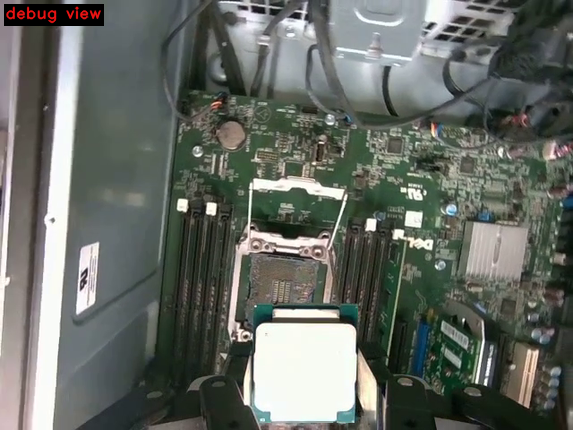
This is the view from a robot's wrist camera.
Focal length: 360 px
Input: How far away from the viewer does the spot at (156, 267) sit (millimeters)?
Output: 258 millimetres
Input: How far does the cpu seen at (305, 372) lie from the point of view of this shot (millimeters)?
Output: 143 millimetres
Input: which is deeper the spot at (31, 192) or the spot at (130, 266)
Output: The spot at (130, 266)
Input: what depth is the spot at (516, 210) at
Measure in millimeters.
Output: 277 millimetres
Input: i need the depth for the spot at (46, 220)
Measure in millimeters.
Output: 119 millimetres
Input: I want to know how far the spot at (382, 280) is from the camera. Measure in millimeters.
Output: 273 millimetres
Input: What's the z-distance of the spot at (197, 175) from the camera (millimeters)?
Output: 268 millimetres
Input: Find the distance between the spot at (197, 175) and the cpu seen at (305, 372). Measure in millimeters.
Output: 173 millimetres
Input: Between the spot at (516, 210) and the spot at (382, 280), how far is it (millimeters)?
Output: 120 millimetres
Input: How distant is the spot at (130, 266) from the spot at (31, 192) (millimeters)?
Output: 101 millimetres
